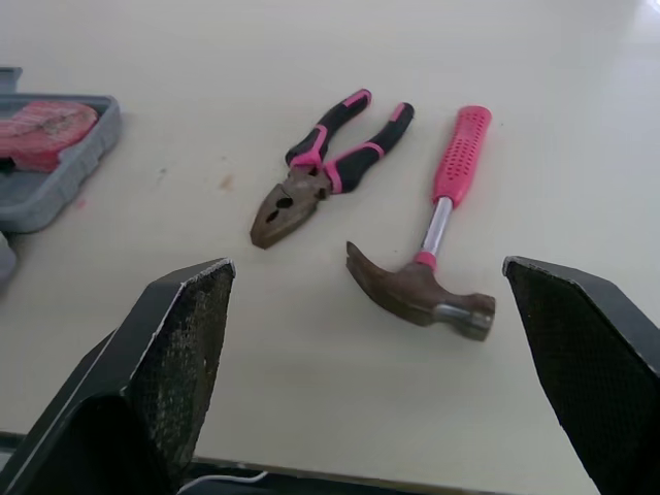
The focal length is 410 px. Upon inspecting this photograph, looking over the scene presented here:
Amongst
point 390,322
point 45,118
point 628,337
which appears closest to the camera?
point 628,337

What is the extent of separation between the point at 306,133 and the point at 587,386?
235 mm

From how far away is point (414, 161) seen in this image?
250 millimetres

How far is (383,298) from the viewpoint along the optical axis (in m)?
0.179

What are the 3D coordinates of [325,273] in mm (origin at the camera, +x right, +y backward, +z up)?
(-3, -195, -13)

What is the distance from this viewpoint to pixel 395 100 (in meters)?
0.298

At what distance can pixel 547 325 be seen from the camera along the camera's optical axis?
83mm

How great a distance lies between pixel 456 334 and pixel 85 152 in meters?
0.235

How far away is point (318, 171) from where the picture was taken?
0.793 ft

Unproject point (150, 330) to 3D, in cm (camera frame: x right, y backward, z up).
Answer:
(-2.8, -6.3, -1.3)

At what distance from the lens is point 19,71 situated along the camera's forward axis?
315 mm

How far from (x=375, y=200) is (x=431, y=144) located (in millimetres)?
65

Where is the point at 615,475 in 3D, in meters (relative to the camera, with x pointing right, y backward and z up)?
(0.045, -0.063, -0.036)

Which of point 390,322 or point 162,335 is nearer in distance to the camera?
point 162,335

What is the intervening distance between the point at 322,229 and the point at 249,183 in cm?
5.9

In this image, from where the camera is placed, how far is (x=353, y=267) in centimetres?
19.1

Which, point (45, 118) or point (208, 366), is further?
point (45, 118)

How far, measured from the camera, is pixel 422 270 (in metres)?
0.180

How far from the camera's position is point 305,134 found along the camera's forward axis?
272mm

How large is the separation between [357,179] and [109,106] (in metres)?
0.174

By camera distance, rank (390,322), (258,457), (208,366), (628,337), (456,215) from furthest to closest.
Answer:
(456,215) → (390,322) → (258,457) → (208,366) → (628,337)

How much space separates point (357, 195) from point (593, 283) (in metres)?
0.164

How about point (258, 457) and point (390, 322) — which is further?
point (390, 322)
